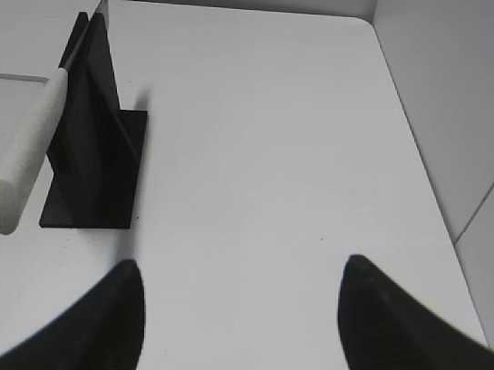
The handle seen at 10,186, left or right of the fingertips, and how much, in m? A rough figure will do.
Approximately 0.12 m to the left.
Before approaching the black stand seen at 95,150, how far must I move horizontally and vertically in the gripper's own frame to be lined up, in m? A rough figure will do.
Go 0.13 m to the left and 0.05 m down.
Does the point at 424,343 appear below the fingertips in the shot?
Yes.
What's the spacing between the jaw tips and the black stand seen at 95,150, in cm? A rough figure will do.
31 cm.
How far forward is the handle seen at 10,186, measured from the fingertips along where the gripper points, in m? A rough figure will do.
Roughly 0.13 m ahead of the tips.
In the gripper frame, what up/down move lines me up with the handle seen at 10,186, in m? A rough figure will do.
The gripper's vertical error to the handle seen at 10,186, expressed in its own frame, is 0.02 m down.
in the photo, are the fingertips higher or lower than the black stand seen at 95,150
In the photo, the fingertips appear lower than the black stand seen at 95,150.
